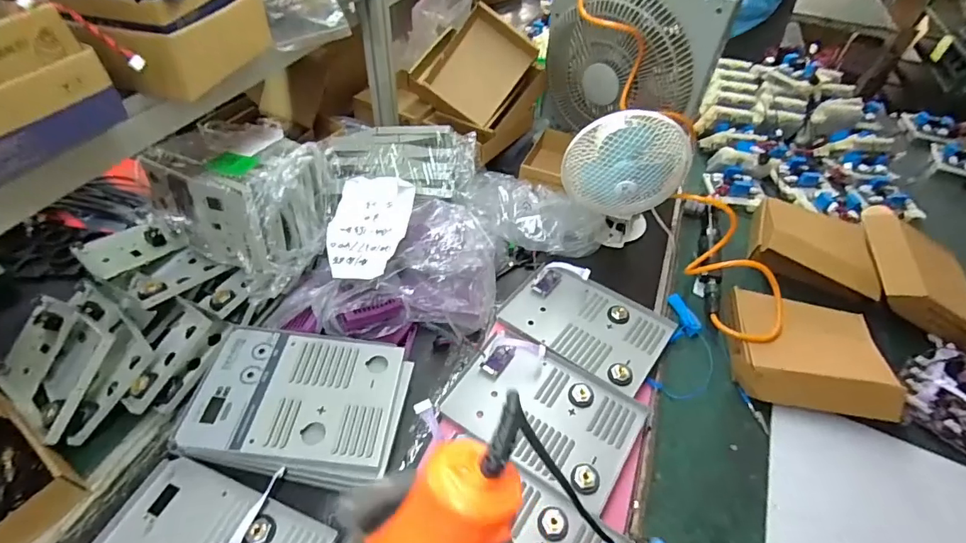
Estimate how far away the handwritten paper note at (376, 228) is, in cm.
78.6
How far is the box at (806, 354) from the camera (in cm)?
76.8
